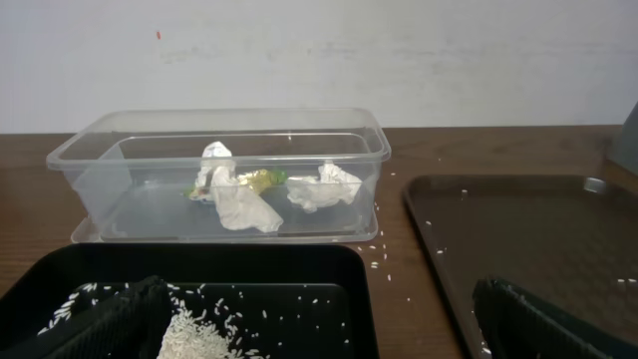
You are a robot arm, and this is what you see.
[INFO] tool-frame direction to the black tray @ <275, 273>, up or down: down
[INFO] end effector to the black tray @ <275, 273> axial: 15.8 cm
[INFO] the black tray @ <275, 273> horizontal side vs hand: left
